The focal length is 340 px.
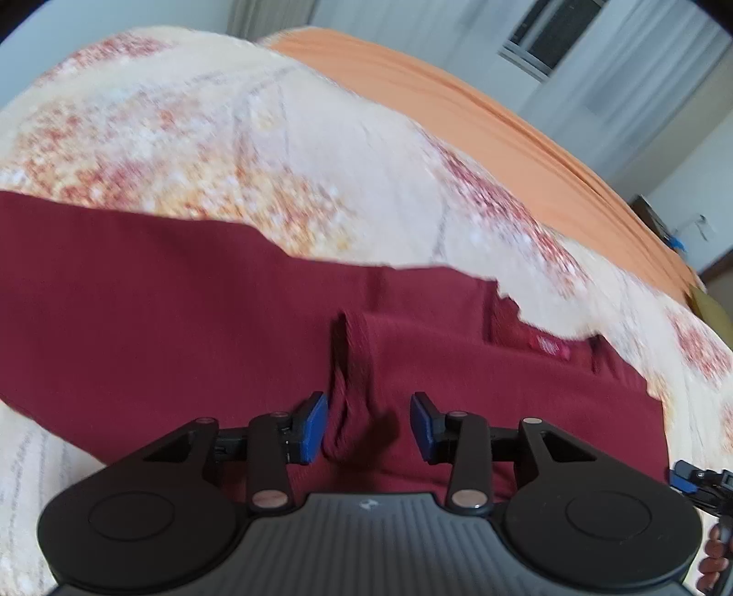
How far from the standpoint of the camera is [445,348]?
194mm

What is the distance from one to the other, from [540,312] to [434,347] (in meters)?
0.147

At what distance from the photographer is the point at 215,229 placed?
17.1cm

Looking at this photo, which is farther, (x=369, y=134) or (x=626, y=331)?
(x=626, y=331)

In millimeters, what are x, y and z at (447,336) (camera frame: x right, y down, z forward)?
(43, 10, 197)

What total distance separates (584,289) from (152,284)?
37.1 centimetres

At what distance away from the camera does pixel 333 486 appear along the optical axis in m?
0.150

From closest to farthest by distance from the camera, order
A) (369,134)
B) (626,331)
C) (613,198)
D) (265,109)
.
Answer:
(265,109)
(369,134)
(626,331)
(613,198)

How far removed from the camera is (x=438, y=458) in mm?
104

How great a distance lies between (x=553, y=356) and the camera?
26.9 cm

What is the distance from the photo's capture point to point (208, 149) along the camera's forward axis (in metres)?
0.196

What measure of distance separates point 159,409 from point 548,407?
242mm

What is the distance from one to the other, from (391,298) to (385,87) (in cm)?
63.3

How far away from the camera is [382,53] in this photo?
29.58 inches

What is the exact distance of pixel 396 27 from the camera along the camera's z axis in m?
1.422

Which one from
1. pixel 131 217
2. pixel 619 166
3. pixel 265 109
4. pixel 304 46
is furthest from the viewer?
pixel 619 166

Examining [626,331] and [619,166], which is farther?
[619,166]

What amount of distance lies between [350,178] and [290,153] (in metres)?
0.049

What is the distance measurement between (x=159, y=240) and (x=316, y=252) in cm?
9.8

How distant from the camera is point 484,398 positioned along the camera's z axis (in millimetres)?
199

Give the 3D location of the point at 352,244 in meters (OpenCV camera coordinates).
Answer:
(-0.015, -0.051, 0.227)

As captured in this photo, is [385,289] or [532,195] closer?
[385,289]

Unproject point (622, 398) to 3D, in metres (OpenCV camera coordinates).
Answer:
(0.244, 0.076, 0.265)
